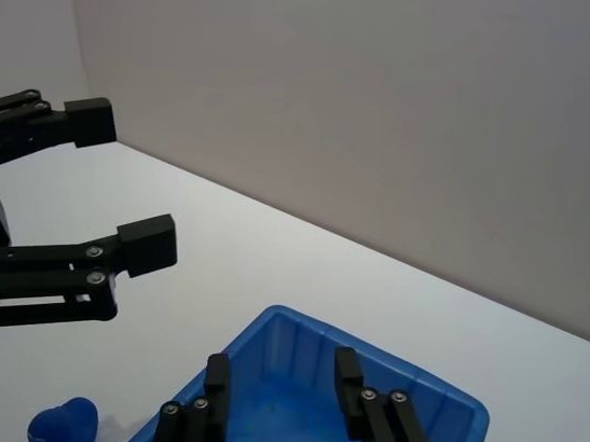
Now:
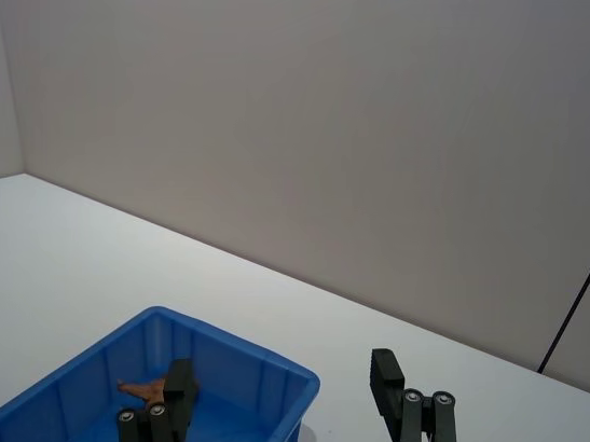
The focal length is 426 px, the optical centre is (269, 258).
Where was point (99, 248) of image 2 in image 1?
[183, 220]
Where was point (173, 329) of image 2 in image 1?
[296, 332]
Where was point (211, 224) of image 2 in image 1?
[303, 195]
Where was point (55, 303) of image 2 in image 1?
[147, 285]
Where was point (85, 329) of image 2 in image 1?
[184, 318]
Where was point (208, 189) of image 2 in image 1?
[303, 155]
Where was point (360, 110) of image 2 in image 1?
[517, 65]
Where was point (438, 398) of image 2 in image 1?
on the gripper
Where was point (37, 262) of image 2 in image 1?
hidden
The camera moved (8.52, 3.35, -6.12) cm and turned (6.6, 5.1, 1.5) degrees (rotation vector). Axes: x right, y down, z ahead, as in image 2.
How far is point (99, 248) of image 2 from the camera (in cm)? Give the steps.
Match in image 1: (183, 220)
Lens distortion: small
Corrected for the turn = (183, 220) rotated by (-6.6, -5.1, -1.5) degrees = (143, 272)
Disparity in x = 143 − 99 = 44 px
Pixels from centre = 143 − 269 = -126 px
Depth = (focal length × move right − pixels from centre × move ahead) ÷ disparity = (426 × 8.52 − (-126) × (-6.12)) ÷ 44 = (3629.52 − 771.12) ÷ 44 = 2858.4 ÷ 44 = 65.0 cm
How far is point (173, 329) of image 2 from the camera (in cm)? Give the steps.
Match in image 1: (296, 332)
Lens distortion: small
Corrected for the turn = (296, 332) rotated by (-6.6, -5.1, -1.5) degrees = (261, 383)
Disparity in x = 261 − 173 = 88 px
Pixels from centre = 261 − 269 = -8 px
Depth = (focal length × move right − pixels from centre × move ahead) ÷ disparity = (426 × 8.52 − (-8) × (-6.12)) ÷ 88 = (3629.52 − 48.96) ÷ 88 = 3580.56 ÷ 88 = 40.7 cm
